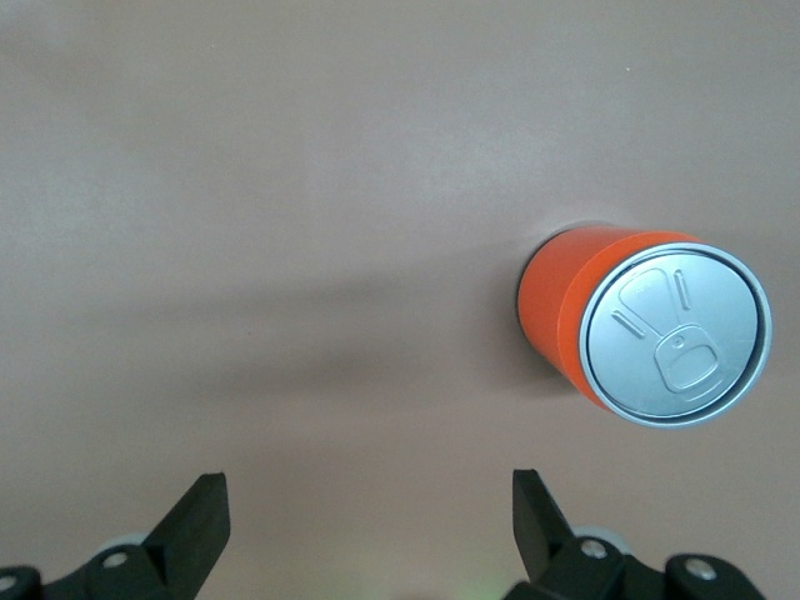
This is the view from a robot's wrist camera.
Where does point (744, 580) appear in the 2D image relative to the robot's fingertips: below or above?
Below.

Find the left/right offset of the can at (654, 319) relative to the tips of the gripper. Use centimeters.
22.6 centimeters to the right.

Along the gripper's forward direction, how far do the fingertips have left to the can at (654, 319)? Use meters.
0.246 meters.

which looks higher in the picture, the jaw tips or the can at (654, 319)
The can at (654, 319).

